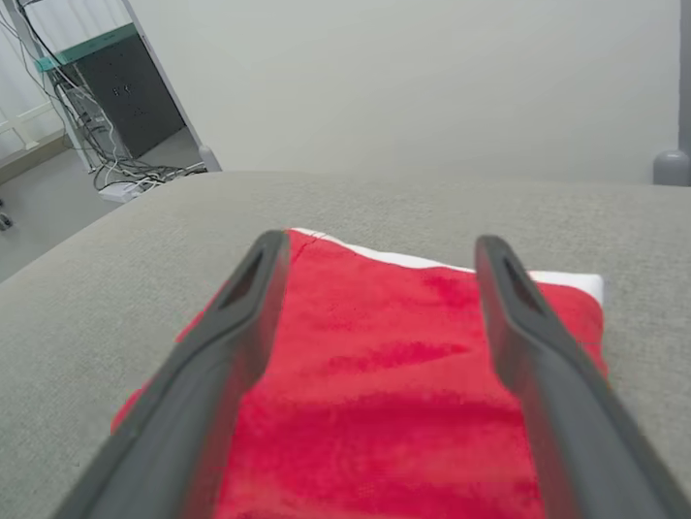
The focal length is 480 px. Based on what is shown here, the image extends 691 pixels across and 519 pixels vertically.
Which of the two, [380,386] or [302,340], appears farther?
[302,340]

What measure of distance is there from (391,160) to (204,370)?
0.781 meters

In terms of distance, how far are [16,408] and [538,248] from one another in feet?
1.127

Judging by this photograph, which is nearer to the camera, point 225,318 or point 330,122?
point 225,318

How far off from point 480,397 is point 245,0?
0.839m

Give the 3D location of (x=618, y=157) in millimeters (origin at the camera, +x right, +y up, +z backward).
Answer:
(351, 131, -576)

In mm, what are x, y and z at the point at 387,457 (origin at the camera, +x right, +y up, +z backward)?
(13, -61, -153)

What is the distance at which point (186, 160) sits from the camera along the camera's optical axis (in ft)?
6.490

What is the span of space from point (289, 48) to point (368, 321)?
0.729 m

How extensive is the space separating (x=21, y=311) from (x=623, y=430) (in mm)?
487

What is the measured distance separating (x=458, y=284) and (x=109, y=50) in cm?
224.3

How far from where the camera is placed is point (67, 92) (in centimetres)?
192.6

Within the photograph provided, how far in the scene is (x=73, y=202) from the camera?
2.078 metres

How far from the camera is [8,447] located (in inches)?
11.59

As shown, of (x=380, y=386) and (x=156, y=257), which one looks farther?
(x=156, y=257)

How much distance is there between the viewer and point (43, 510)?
0.818 feet

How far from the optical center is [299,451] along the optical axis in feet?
0.532

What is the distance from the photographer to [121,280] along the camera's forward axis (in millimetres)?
421

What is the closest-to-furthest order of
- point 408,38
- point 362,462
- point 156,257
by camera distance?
point 362,462
point 156,257
point 408,38

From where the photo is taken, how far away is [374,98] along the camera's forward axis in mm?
759

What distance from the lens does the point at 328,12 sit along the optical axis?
710 millimetres

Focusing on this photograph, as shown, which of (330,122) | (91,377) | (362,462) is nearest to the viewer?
(362,462)

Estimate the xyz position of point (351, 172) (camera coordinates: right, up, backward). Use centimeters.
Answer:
(1.1, 16.9, -90.1)
